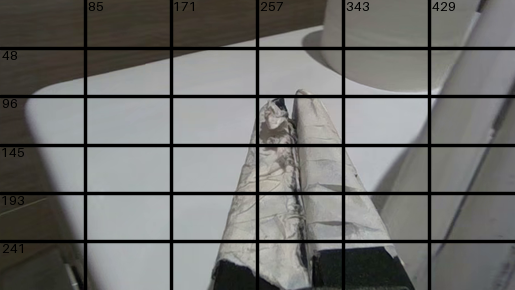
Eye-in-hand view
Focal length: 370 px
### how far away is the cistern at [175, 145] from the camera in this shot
Approximately 17.7 centimeters.

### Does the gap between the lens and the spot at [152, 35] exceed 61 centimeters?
No

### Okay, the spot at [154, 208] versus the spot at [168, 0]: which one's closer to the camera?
The closer one is the spot at [154, 208].

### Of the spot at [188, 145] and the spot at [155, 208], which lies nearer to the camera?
Looks like the spot at [155, 208].

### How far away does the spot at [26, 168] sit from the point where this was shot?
It's roughly 32.7 centimeters from the lens.

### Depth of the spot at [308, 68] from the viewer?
25.8 centimeters, roughly.

